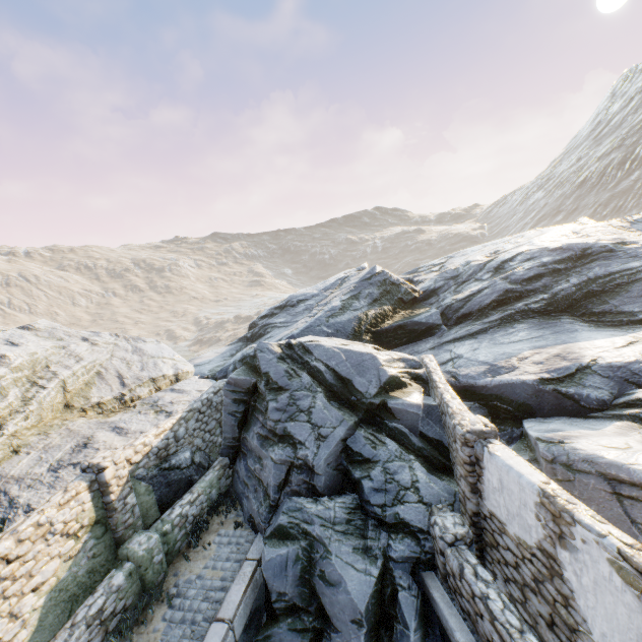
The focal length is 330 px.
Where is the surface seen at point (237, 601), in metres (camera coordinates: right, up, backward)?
(-1.82, -6.12, -7.06)

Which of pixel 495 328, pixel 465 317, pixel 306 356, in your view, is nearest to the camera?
pixel 306 356

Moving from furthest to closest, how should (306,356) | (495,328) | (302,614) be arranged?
1. (495,328)
2. (306,356)
3. (302,614)

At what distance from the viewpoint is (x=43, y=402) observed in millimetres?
12144

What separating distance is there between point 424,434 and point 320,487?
326cm

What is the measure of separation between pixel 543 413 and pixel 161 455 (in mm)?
11491

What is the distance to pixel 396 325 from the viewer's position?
15.2 meters

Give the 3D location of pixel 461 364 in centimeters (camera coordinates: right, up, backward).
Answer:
(518, -161, -1196)

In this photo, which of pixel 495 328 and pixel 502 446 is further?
pixel 495 328

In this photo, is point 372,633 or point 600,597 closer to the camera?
point 600,597

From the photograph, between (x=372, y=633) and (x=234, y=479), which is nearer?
(x=372, y=633)

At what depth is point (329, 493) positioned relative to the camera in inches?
331

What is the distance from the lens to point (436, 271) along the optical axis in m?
21.4

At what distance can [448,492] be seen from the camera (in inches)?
317

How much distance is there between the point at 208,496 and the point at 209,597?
319 cm

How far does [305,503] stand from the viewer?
26.6 ft

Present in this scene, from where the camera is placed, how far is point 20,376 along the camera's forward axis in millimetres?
12872

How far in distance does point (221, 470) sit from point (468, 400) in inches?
346

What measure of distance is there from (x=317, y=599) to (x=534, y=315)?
42.4 feet

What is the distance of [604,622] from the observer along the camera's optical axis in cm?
431

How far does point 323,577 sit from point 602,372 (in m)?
9.34

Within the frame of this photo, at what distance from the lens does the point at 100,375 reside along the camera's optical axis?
15.0 m

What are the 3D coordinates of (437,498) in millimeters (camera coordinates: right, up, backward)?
(2838, -4337, -7922)
